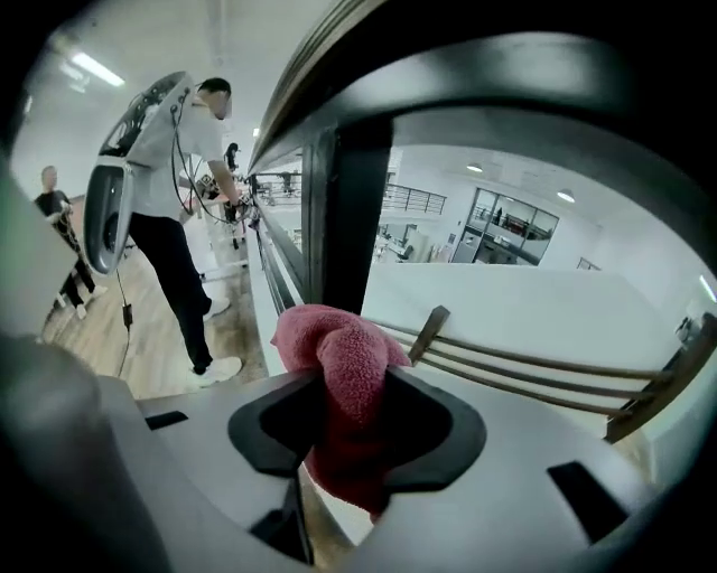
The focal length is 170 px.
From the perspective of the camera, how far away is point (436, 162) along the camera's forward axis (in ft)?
18.93

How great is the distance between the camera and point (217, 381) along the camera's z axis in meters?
0.77

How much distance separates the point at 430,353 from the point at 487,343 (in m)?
0.76

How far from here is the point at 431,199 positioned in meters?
6.81

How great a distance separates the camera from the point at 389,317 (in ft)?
8.40

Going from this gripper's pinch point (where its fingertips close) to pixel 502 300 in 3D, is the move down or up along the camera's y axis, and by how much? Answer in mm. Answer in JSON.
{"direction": "down", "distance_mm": 87}

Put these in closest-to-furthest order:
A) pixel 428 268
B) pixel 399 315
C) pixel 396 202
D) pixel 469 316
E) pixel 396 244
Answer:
1. pixel 469 316
2. pixel 428 268
3. pixel 399 315
4. pixel 396 202
5. pixel 396 244

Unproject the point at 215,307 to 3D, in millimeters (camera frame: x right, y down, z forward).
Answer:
(-1228, 201, 1255)

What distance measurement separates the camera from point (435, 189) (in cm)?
662.8

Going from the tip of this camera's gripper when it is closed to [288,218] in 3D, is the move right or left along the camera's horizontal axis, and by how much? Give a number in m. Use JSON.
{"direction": "left", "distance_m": 1.773}

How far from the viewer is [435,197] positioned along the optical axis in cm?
685.3

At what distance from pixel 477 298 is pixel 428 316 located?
64.9 cm

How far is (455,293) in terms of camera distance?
5.263ft

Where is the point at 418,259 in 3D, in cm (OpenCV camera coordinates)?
(350.7, -140.4, 903.5)

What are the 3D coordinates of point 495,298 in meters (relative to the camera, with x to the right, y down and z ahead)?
(1.248, 0.123, 1.258)

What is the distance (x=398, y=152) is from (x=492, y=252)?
563.1 centimetres

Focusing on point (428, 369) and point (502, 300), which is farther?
point (428, 369)

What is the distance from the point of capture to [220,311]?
1225 millimetres

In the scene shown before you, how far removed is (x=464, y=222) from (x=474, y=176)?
2.07m

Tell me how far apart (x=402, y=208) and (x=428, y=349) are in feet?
19.02

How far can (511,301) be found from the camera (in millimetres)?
1142

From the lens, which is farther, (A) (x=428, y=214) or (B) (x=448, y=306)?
(A) (x=428, y=214)

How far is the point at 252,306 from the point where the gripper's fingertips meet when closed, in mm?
1489

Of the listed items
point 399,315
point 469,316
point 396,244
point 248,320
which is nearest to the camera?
point 248,320

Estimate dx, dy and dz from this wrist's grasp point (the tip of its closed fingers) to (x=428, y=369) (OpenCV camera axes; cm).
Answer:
(97.8, 107.6, 190.4)

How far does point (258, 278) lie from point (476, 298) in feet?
6.82

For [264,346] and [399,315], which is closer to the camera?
[264,346]
